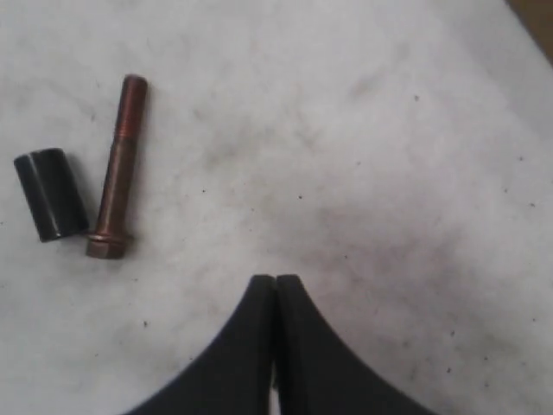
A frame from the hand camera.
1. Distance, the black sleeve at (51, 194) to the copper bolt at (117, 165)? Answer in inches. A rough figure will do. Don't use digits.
one inch
